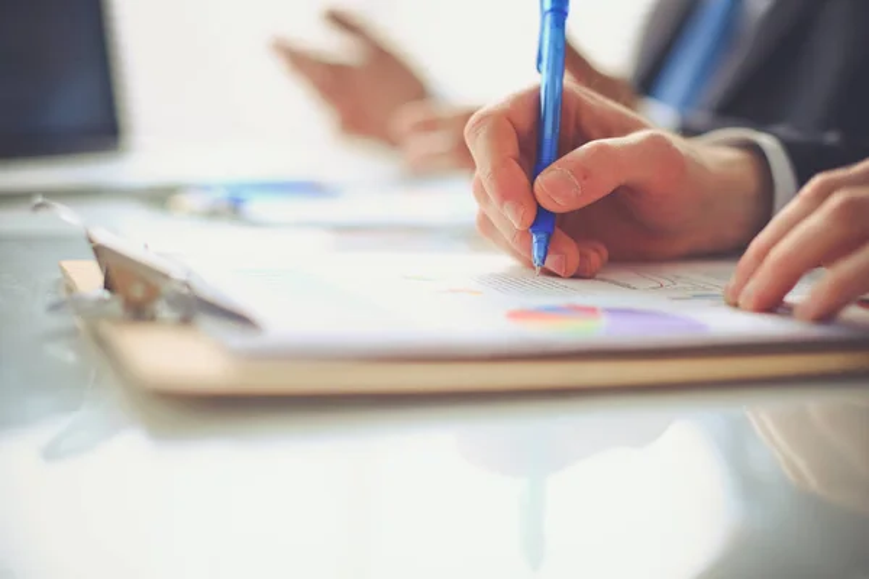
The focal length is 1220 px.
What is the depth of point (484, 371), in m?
0.406
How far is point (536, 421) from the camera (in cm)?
39.9
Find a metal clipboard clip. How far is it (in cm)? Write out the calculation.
Location: (128, 277)
Endpoints: (31, 207), (193, 317)
Apparent size = √((193 − 31)² + (317 − 207)²) = 196 px
True size ≈ 7.0 cm
Distance = focal length × true size ÷ apparent size = 1220 × 7.0 ÷ 196 = 43.6 cm
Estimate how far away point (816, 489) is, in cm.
37.9
